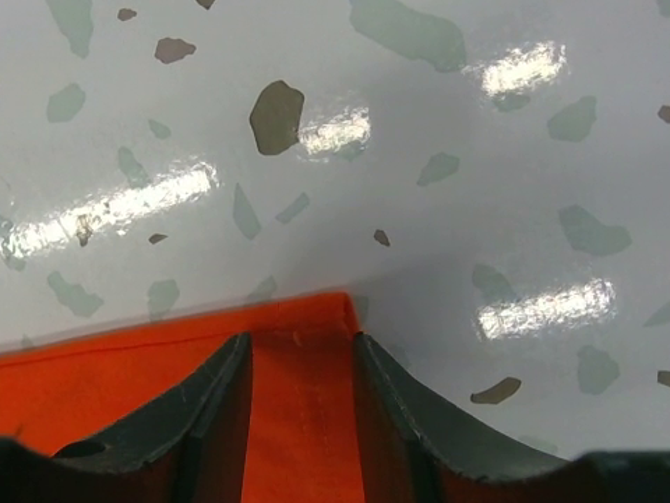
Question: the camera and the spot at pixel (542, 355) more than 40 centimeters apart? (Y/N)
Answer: N

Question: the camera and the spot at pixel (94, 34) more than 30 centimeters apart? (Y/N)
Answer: N

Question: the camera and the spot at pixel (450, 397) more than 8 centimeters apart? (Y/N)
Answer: Y

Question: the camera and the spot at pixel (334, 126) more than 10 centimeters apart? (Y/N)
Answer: Y

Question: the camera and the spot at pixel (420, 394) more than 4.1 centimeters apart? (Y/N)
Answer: Y

